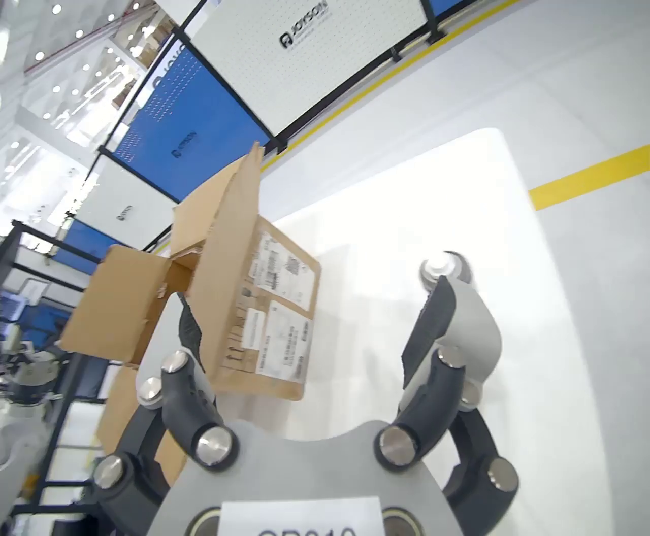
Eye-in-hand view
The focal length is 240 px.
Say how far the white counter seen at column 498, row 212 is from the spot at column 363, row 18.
2173 millimeters

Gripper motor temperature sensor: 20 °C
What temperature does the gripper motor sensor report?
The gripper motor sensor reports a temperature of 20 °C.

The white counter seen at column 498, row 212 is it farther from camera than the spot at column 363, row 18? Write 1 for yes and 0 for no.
0

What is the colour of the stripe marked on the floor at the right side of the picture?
Yellow

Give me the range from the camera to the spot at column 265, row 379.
The camera is 313 millimeters from the spot at column 265, row 379.

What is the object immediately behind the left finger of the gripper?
An open cardboard box

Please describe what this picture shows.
A two-fingered robotic gripper is positioned above a white table on which an open cardboard box with printed labels stands, with blue and white partition panels in an industrial hall behind it.

